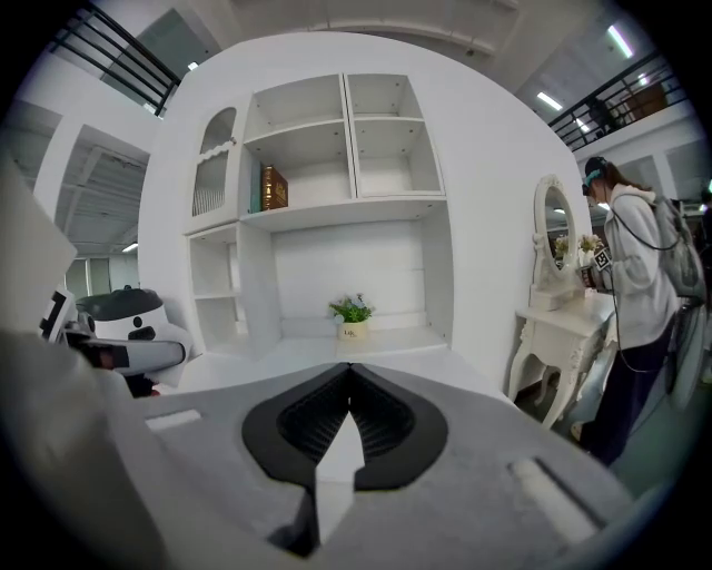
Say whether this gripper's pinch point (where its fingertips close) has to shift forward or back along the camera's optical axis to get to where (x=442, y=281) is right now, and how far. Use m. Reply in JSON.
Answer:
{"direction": "forward", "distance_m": 0.457}

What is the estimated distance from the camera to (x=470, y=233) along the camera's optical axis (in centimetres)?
70.2

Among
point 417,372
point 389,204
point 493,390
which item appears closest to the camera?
point 493,390

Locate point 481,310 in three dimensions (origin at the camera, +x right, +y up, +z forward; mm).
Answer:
(649, -142, 738)

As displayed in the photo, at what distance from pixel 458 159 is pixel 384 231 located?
1.851ft

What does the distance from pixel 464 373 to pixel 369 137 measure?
2.824 feet

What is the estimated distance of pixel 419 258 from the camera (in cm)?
72.6

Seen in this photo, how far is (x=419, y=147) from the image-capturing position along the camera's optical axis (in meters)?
0.525

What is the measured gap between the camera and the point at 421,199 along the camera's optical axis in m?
0.469

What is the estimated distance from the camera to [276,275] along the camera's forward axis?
0.742 m

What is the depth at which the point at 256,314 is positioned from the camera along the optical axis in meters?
0.562

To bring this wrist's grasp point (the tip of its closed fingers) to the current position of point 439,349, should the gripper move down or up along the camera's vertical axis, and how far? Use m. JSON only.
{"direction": "down", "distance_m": 0.181}

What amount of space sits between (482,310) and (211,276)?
130.8 centimetres

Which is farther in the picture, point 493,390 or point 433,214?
point 433,214

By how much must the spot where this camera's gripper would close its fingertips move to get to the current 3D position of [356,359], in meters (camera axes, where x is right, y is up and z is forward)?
(0.014, -0.204, 0.428)

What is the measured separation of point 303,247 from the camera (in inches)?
28.79

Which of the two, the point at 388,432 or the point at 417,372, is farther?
the point at 417,372

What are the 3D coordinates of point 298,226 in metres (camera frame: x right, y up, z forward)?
(-0.237, 0.237, 0.675)

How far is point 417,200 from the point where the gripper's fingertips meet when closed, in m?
0.522

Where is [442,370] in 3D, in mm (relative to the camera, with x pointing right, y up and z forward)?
(249, -249, 415)

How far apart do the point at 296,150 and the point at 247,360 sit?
0.845 metres

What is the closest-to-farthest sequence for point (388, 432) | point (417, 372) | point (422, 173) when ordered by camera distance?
1. point (388, 432)
2. point (417, 372)
3. point (422, 173)

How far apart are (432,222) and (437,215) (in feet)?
0.160

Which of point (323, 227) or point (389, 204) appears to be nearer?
point (389, 204)

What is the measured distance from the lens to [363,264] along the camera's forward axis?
733 mm

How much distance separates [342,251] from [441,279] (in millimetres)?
422

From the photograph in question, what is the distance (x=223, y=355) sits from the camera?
1.765 feet
